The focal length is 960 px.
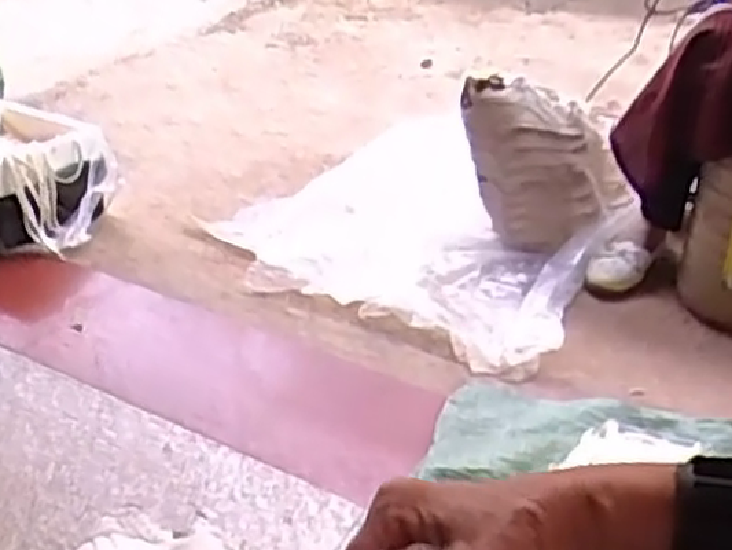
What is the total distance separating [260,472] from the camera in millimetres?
1203

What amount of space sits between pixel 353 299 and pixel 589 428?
1.479ft

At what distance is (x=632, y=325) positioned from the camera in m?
1.582

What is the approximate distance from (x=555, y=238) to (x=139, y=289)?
75.7 centimetres

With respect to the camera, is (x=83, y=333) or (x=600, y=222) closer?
(x=83, y=333)

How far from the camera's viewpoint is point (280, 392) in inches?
53.09

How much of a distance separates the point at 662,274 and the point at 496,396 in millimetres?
729

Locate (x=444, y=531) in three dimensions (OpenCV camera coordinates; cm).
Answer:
(3.4, 11.1, 42.3)

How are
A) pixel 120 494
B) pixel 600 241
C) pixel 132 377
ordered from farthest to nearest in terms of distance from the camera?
pixel 600 241 > pixel 132 377 > pixel 120 494

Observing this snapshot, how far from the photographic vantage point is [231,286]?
5.239 ft

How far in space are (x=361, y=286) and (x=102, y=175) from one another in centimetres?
57.0

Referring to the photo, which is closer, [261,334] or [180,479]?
[180,479]

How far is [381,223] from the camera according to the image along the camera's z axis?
72.10 inches

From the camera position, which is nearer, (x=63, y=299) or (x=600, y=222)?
(x=63, y=299)

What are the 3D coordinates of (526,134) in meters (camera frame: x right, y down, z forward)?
(0.279, -0.246, 1.706)

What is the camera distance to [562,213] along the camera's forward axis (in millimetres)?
1772

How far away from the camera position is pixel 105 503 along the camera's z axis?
1164 mm

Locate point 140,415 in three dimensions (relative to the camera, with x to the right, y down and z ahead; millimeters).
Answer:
(-307, 192, 1299)

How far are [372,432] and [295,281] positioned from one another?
0.395 meters

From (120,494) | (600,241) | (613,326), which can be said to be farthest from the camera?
(600,241)

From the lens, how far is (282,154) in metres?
2.210

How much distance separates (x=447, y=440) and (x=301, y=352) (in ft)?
0.991

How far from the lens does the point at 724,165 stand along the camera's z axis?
5.003 ft
